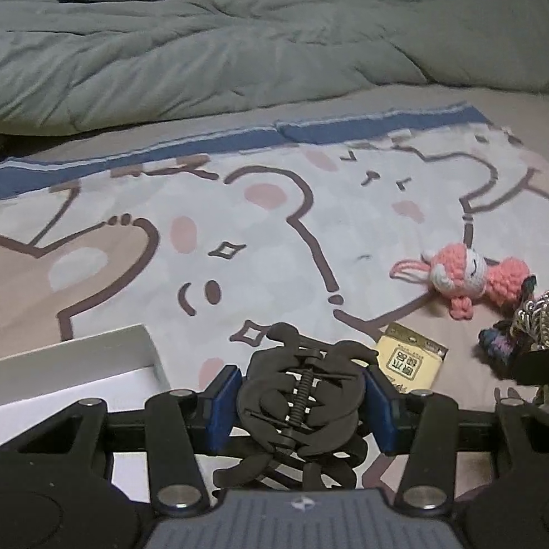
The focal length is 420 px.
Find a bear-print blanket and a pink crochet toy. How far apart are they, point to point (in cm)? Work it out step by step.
Bear-print blanket: at (208, 250), depth ≈ 39.9 cm
Pink crochet toy: at (456, 270), depth ≈ 36.5 cm
Offset across the image ≈ 23.4 cm
Depth offset = 39.9 − 36.5 = 3.4 cm
Distance = √(offset across the image² + depth offset²) = √(23.4² + 3.4²) = 23.6 cm
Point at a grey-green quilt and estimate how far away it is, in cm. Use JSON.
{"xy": [41, 49], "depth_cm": 47.8}
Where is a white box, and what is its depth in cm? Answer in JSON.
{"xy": [29, 383], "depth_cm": 25.8}
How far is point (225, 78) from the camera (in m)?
0.618
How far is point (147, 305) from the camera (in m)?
0.348
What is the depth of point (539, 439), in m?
0.080
